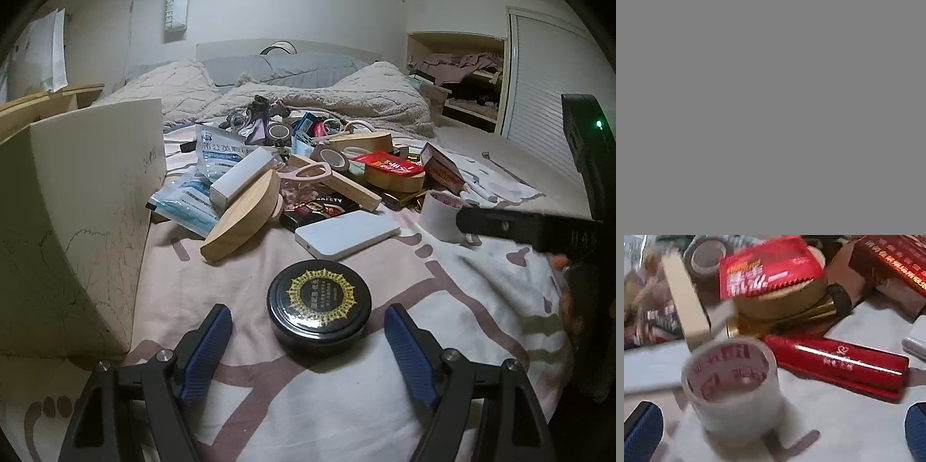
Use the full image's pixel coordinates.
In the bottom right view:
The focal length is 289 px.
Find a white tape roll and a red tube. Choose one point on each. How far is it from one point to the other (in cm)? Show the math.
White tape roll: pixel (732, 383), depth ~ 14.2 cm
Red tube: pixel (839, 365), depth ~ 14.0 cm
Difference in the image plane ~ 5.4 cm
Depth difference = 14.2 - 14.0 = 0.2 cm
Straight-line distance = sqrt(difference in the image plane**2 + depth difference**2) = sqrt(5.4**2 + 0.2**2) = 5.4 cm
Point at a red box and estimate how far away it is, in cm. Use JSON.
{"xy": [914, 252], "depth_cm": 16.3}
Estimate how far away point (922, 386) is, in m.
0.126
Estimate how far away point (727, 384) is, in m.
0.141
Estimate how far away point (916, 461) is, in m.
0.097
